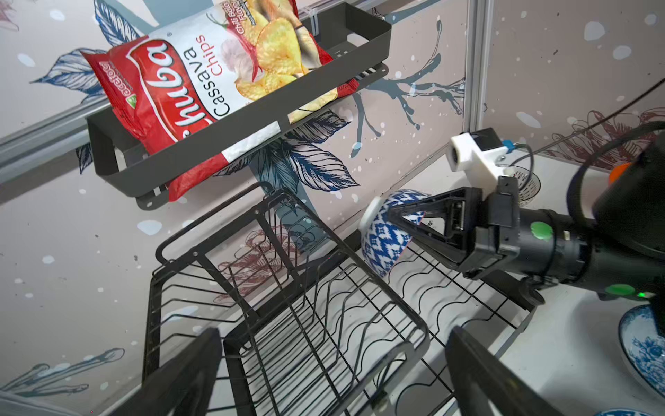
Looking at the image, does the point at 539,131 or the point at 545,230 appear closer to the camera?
the point at 545,230

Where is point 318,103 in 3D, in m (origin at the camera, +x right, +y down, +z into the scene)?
(-0.017, -0.130, 0.327)

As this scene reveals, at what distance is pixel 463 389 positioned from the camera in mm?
82

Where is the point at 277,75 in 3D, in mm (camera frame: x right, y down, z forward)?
(-70, -153, 301)

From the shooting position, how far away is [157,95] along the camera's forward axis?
0.274 metres

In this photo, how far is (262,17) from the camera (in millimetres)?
293

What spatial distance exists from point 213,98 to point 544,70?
28.07 inches

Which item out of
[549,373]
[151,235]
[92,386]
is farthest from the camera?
[92,386]

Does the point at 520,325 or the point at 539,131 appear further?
the point at 539,131

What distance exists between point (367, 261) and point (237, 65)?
0.282 meters

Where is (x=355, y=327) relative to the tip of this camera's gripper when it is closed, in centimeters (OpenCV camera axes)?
(4.2, 14.8, 30.5)

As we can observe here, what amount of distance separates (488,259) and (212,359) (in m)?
0.199

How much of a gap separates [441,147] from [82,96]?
0.818m

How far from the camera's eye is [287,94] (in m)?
0.290

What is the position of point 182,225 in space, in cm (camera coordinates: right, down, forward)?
(-28.8, 4.1, 45.1)

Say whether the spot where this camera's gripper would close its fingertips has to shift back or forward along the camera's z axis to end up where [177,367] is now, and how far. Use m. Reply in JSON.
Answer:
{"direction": "back", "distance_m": 0.022}

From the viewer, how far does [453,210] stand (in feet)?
0.742

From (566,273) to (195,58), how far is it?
0.422m

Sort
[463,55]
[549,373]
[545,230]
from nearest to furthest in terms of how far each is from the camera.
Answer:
[545,230], [549,373], [463,55]

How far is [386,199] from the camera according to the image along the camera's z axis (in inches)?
10.78

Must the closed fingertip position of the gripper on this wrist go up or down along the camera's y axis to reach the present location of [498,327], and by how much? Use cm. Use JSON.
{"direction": "down", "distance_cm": 12.3}

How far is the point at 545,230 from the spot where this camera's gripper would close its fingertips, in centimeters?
20.4

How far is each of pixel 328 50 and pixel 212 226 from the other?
0.387m

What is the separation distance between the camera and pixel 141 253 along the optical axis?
0.430m

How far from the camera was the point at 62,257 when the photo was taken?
37.3cm

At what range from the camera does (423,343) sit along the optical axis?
16.1cm

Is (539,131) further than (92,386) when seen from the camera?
Yes
